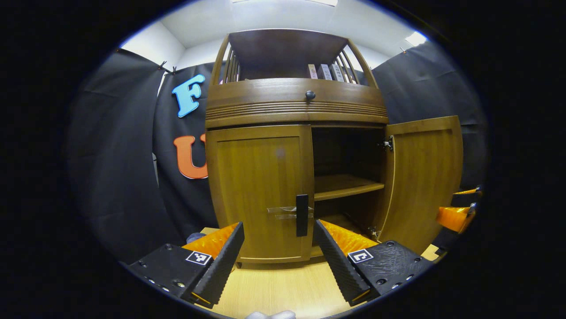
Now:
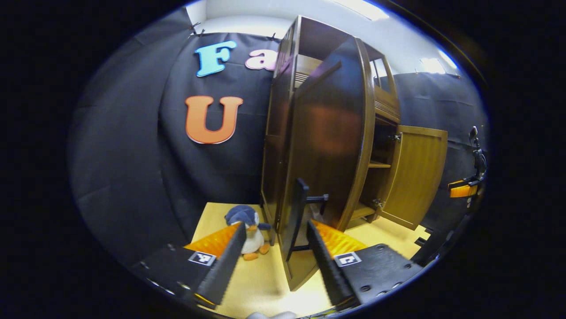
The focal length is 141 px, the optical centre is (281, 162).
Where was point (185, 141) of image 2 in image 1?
[180, 178]
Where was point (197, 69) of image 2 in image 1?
[177, 110]
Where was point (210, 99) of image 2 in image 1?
[192, 138]
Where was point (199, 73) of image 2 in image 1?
[179, 114]
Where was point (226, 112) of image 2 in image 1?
[207, 149]
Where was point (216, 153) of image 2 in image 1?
[205, 186]
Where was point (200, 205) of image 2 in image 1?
[200, 228]
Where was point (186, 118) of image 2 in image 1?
[177, 157]
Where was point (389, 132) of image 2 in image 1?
[377, 139]
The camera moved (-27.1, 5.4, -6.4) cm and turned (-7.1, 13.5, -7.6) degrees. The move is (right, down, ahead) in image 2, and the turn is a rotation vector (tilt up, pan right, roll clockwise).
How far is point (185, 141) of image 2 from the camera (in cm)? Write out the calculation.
Match in image 1: (180, 178)
Lens distortion: too large to triangulate
Estimated depth ≈ 59.5 cm
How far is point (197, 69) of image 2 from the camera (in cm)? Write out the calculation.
Match in image 1: (177, 110)
Lens distortion: too large to triangulate
Estimated depth ≈ 51.2 cm
